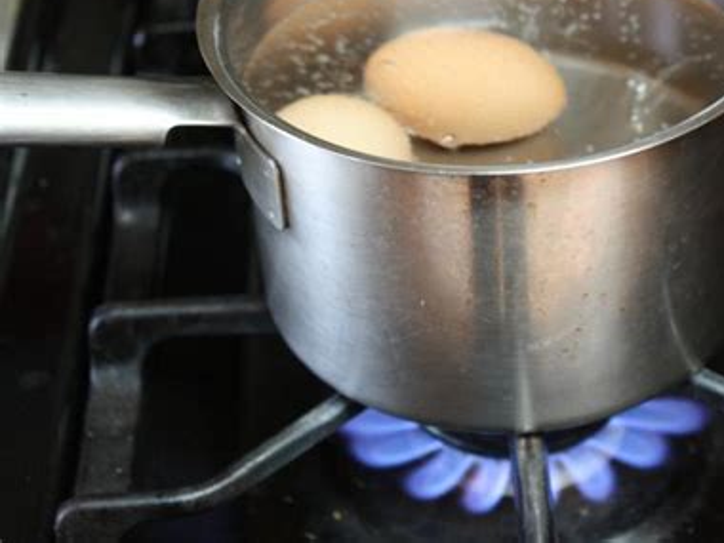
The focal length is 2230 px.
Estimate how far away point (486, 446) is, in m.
0.637
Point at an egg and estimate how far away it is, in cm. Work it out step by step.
Location: (465, 86)
Opposite edges: (364, 73), (566, 100)
Span in pixels = √((566 − 364)² + (100 − 73)²) = 204 px
Actual span ≈ 5.6 cm
Distance = focal length × actual span / span in pixels = 2230 × 5.6 / 204 = 61.2 cm
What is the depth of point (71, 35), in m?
0.717
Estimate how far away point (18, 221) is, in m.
0.657
